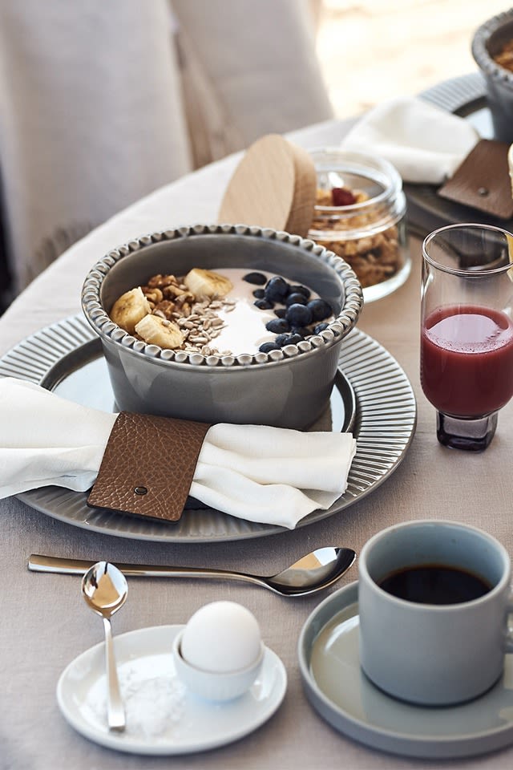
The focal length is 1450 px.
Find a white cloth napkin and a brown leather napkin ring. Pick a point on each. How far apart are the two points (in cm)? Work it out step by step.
White cloth napkin: pixel (414, 139), depth ~ 135.9 cm
Brown leather napkin ring: pixel (148, 466), depth ~ 94.9 cm
Offset across the image ~ 35.7 cm
Depth offset = 135.9 - 94.9 = 41.0 cm
Total distance = sqrt(offset across the image**2 + depth offset**2) = sqrt(35.7**2 + 41.0**2) = 54.4 cm
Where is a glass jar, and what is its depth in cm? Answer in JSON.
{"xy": [362, 217], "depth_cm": 120.2}
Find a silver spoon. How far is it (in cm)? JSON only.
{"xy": [283, 582], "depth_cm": 89.6}
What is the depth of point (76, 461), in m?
0.947
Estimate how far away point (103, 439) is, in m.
0.964
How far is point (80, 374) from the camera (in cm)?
108.8
